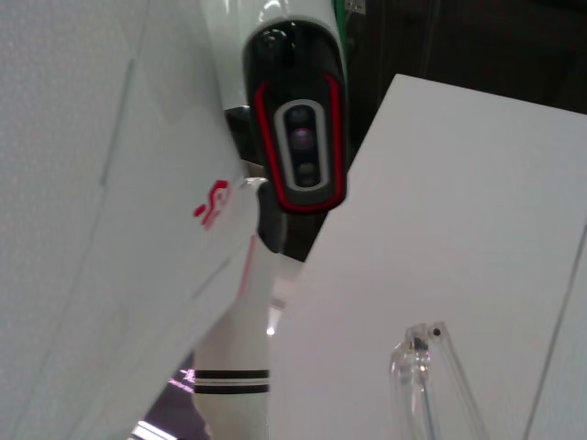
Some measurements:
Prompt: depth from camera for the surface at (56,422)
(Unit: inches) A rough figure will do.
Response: 10 inches

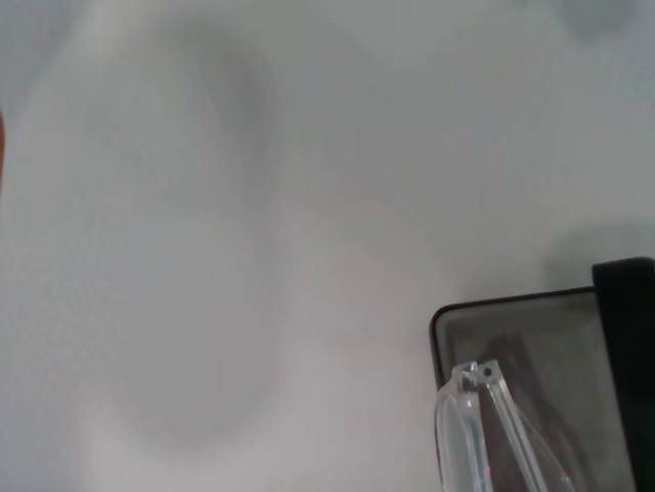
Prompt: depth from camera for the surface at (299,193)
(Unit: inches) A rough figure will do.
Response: 10 inches

